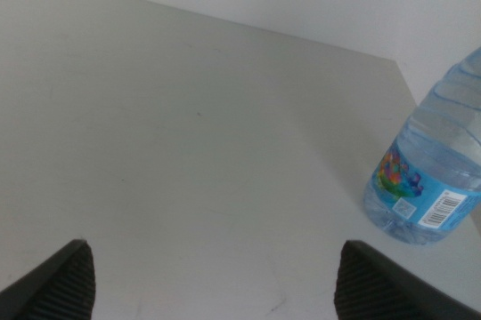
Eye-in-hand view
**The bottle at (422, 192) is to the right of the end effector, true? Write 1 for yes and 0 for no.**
1

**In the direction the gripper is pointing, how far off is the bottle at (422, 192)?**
125mm

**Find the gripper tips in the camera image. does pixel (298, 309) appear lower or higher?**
lower

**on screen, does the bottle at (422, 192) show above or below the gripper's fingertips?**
above

